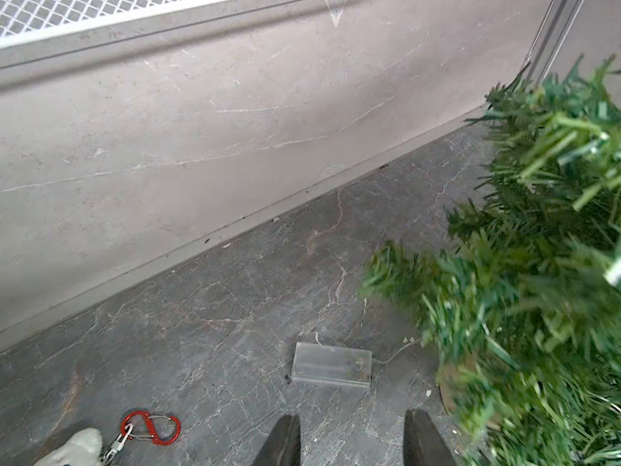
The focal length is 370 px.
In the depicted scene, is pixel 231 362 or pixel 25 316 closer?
pixel 231 362

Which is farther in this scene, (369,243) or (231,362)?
(369,243)

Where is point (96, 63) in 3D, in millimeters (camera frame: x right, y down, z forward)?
(-164, -124, 308)

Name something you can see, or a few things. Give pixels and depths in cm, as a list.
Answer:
- battery box [331,371]: 37.1 cm

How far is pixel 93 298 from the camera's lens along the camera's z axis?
0.428 metres

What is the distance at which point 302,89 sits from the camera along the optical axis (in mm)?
416

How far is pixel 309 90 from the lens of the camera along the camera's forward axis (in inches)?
16.64

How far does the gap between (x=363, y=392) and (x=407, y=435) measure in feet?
0.946

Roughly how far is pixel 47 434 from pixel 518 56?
0.786 meters

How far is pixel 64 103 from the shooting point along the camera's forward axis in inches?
12.41

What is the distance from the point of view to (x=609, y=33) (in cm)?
52.4

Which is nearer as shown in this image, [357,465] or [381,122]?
[357,465]

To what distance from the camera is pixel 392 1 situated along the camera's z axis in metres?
0.398

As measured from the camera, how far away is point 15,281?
399 millimetres

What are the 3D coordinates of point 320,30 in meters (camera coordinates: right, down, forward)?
(0.014, -0.197, 0.380)

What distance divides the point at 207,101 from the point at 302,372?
268 millimetres

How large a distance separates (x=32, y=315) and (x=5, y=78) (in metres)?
0.239

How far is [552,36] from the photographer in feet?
1.898
